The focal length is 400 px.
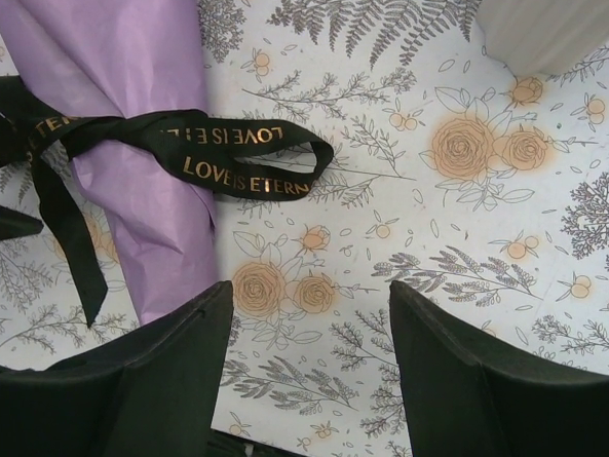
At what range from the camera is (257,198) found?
0.285 m

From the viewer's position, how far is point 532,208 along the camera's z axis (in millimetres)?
263

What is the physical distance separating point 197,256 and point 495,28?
0.233 metres

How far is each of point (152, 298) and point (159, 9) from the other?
17.2 cm

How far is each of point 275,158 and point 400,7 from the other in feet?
0.442

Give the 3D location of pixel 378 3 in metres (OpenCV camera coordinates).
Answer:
(0.051, -0.156, 0.281)

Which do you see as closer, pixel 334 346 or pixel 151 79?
pixel 151 79

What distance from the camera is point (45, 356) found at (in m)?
0.312

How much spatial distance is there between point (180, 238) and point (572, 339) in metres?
0.262

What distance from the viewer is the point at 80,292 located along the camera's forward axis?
1.010ft

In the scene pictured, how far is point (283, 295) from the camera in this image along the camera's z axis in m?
0.286

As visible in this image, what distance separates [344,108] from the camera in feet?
0.928

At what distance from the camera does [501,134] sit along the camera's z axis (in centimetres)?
26.7

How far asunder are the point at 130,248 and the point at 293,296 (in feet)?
0.368

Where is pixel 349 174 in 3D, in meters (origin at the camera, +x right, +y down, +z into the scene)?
(0.031, -0.038, 0.281)

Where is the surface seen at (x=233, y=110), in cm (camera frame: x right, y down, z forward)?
(-5.1, -8.5, 29.4)

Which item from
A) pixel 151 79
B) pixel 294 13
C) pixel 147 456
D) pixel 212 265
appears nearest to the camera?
pixel 147 456

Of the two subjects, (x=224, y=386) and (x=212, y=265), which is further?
(x=224, y=386)

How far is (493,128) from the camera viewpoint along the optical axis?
0.880ft

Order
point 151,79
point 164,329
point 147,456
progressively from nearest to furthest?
point 147,456
point 164,329
point 151,79

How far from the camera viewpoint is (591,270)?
25.7cm

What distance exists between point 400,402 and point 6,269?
12.43 inches

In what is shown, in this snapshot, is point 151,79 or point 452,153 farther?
point 452,153
